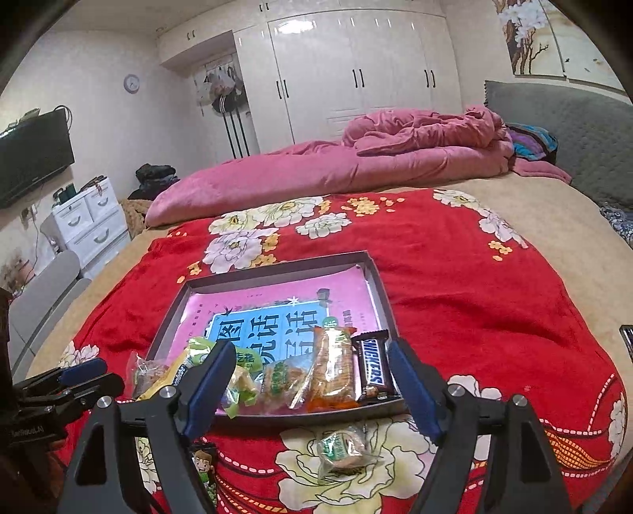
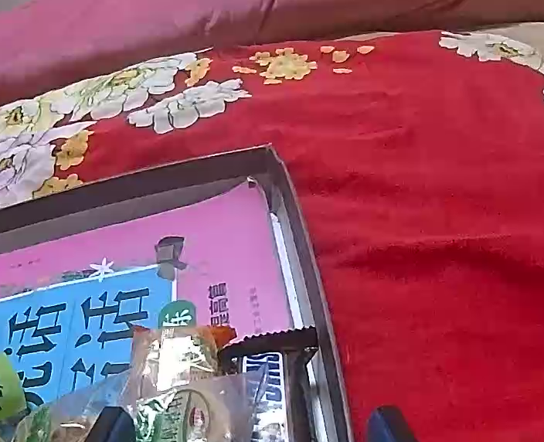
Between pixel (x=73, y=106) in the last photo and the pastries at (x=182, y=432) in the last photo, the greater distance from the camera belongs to pixel (x=73, y=106) in the last photo.
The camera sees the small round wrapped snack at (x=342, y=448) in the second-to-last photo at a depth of 157 millimeters.
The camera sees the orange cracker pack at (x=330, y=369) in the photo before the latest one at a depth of 215 millimeters.
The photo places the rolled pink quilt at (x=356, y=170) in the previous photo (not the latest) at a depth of 642 millimeters.
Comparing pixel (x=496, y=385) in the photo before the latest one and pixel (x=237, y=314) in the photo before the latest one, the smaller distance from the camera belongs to pixel (x=496, y=385) in the photo before the latest one.
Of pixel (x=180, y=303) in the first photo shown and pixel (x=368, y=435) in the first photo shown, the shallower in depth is pixel (x=368, y=435) in the first photo shown.
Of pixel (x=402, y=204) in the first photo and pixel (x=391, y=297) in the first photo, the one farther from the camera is pixel (x=402, y=204) in the first photo.
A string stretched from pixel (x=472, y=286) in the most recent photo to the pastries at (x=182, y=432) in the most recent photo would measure 152 millimeters.
